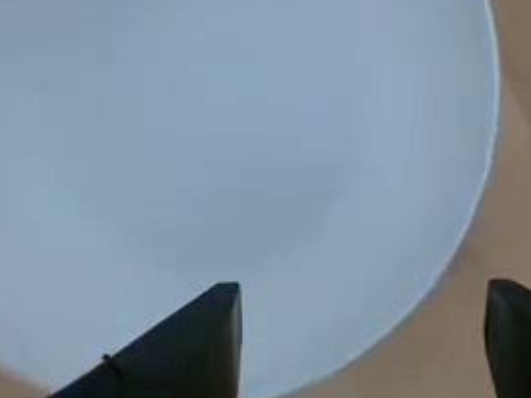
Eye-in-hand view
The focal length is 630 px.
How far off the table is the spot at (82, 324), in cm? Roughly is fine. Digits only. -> 3
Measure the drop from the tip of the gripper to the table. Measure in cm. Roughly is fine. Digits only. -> 10
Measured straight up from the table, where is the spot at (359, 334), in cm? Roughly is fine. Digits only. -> 6
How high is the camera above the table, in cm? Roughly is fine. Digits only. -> 21
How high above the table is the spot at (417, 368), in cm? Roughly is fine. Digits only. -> 0
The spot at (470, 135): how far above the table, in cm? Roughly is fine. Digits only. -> 5
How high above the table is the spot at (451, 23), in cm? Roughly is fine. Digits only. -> 5
